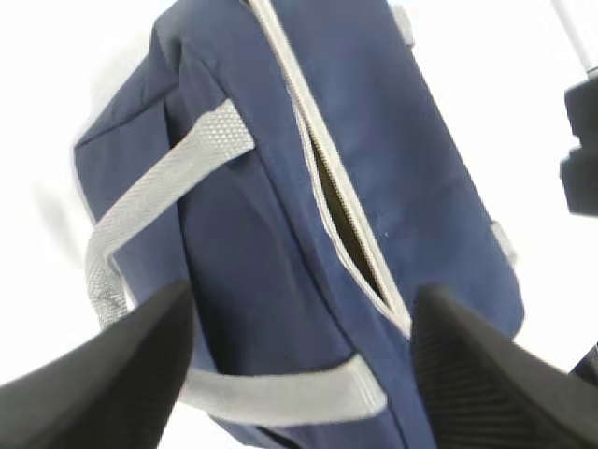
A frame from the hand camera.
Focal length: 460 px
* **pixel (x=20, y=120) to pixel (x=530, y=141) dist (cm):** 47.4
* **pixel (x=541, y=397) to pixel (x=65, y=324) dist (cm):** 29.5
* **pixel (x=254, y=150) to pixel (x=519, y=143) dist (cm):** 43.5
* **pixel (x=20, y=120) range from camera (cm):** 30.8
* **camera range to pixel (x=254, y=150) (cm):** 13.6
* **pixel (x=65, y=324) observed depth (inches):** 11.6
